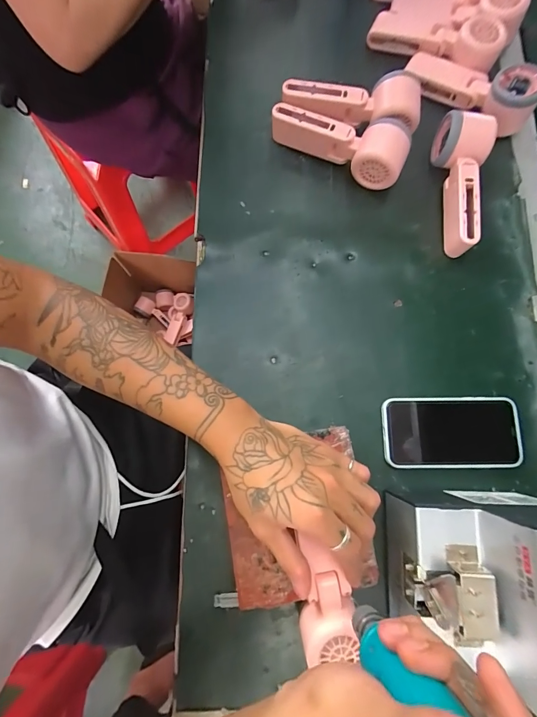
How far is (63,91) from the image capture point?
0.545m

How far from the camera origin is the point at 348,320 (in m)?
0.424

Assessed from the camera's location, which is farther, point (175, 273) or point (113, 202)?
point (175, 273)

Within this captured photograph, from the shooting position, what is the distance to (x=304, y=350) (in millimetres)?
415

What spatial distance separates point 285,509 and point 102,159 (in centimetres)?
75.8

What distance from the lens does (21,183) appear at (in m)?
1.231

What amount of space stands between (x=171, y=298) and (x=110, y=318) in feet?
2.654

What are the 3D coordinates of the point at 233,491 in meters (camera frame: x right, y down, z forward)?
(-0.029, 0.112, 0.296)

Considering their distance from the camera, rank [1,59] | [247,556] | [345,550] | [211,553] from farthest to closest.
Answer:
[1,59] > [211,553] > [247,556] > [345,550]

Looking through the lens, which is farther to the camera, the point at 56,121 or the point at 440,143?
the point at 56,121

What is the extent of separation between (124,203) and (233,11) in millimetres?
502

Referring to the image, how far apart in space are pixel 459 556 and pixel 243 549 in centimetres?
18.5

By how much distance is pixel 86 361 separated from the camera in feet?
1.064

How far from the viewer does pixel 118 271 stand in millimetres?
980

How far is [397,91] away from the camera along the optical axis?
0.405m

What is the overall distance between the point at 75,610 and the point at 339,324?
0.477 m

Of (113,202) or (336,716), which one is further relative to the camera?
(113,202)

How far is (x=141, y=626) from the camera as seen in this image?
487 millimetres

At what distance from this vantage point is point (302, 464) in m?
0.290

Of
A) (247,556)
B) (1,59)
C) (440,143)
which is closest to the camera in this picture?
(247,556)

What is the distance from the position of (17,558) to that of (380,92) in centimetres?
61.3

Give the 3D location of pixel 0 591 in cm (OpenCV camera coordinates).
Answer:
(-21.3, 18.5, 27.9)

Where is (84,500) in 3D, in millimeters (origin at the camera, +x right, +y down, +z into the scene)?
(-217, 167, 415)
